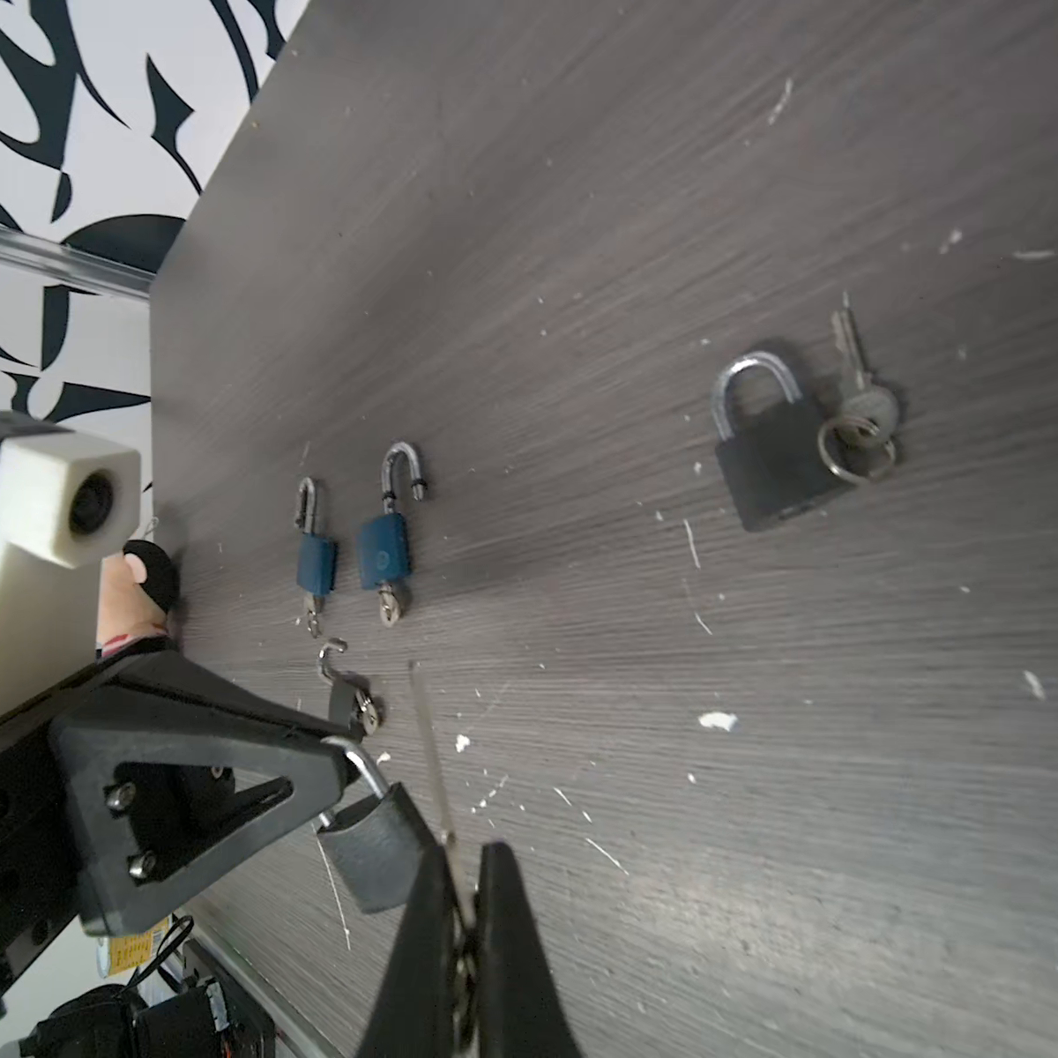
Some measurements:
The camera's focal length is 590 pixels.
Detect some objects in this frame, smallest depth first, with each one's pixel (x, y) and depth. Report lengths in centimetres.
1. silver key: [861, 398]; 17.0 cm
2. blue padlock: [383, 552]; 33.6 cm
3. blue padlock: [317, 554]; 39.7 cm

